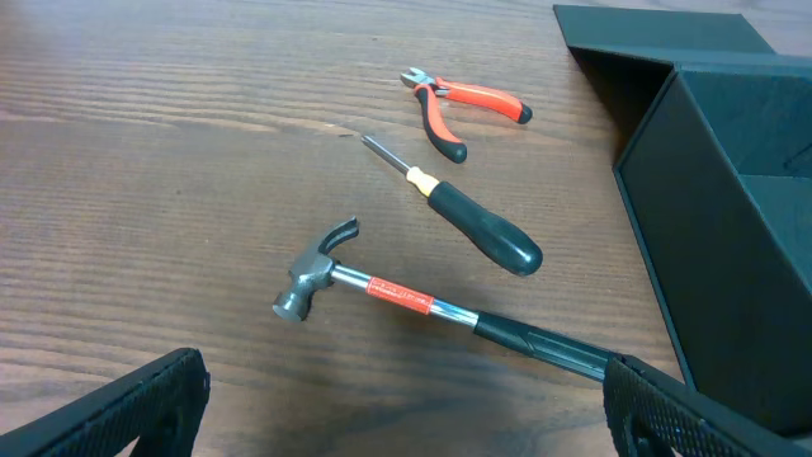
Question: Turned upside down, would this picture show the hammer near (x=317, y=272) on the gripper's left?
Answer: no

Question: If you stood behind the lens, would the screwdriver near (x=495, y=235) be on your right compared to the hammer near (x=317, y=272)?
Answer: yes

